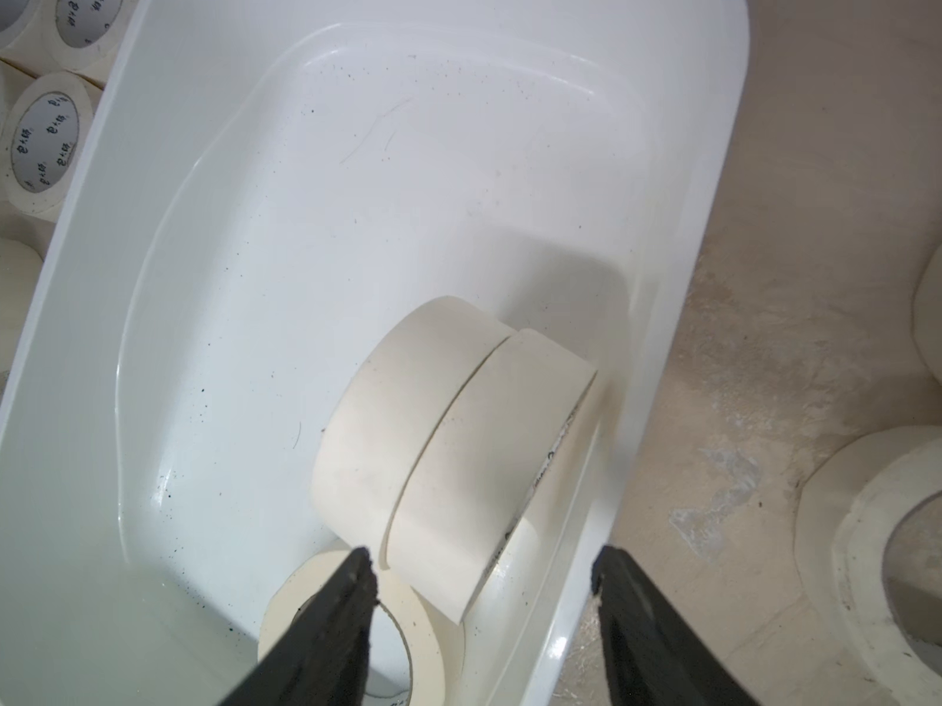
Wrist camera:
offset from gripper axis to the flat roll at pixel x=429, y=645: left 3.2 centimetres; down 13.7 centimetres
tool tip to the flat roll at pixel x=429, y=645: 15.3 centimetres
